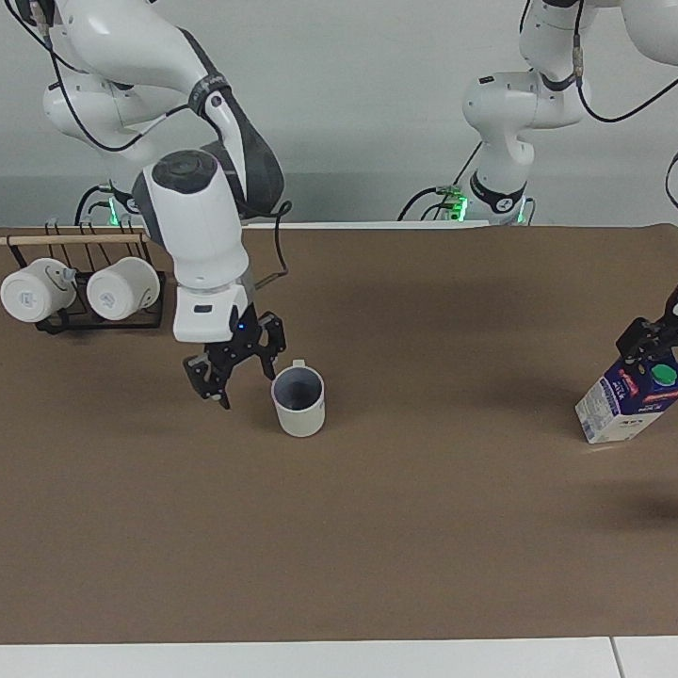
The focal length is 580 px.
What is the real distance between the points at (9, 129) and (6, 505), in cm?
128.6
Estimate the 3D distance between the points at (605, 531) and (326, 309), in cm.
60.0
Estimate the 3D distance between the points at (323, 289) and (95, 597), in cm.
65.5
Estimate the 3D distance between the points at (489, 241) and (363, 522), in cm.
66.5
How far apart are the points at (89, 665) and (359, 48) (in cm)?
150.7
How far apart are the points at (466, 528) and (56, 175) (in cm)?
166.7
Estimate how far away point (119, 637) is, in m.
0.779
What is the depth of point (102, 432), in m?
0.954
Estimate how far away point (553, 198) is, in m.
2.033
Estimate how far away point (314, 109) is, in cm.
170.1
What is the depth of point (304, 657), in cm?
77.2
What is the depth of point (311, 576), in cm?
83.0
